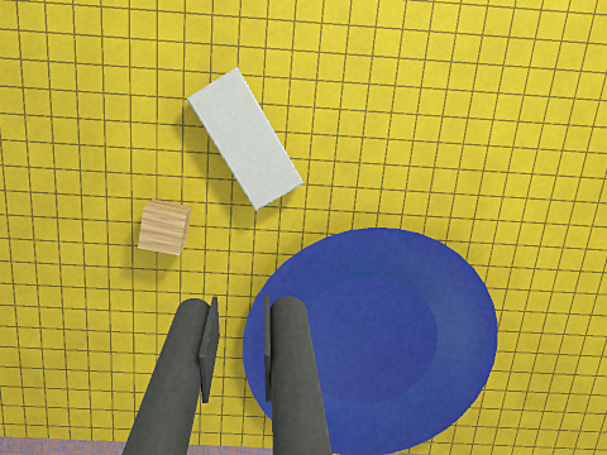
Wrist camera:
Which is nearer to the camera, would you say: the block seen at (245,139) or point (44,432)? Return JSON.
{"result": "block seen at (245,139)"}

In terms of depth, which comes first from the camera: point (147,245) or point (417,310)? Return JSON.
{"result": "point (147,245)"}

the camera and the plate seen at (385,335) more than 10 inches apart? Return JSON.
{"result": true}

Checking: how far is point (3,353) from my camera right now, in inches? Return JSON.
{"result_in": 14.7}

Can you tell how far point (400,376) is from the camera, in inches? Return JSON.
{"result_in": 16.1}

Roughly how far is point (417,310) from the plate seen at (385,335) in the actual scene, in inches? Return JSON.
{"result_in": 1.4}

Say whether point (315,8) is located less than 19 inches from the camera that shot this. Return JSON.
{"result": true}

